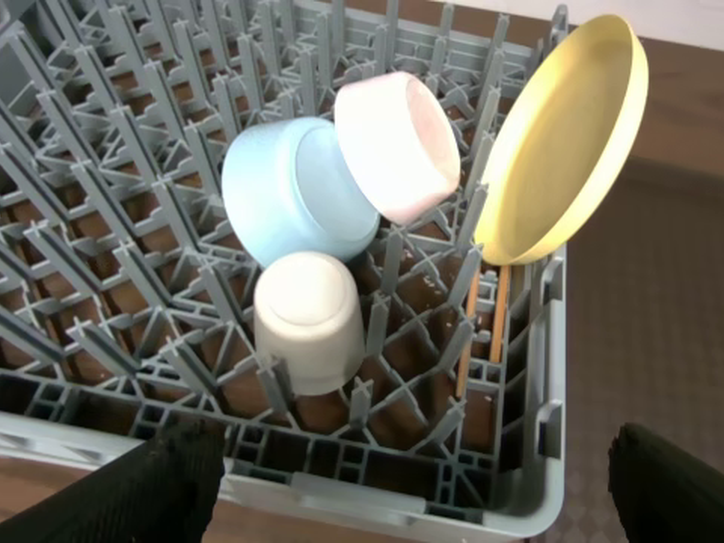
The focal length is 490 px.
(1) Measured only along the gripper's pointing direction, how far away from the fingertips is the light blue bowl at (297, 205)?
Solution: 21.8 centimeters
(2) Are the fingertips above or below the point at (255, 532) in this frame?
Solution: above
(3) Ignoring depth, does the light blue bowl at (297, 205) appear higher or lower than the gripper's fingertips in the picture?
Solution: higher
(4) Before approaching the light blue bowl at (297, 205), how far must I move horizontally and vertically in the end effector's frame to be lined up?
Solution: left by 7.1 centimeters and down by 2.4 centimeters
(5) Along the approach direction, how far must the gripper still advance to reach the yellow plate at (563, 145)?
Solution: 30.3 centimeters
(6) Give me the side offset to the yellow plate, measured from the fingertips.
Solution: right by 11.2 centimeters
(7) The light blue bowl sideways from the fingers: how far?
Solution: left by 7.1 centimeters
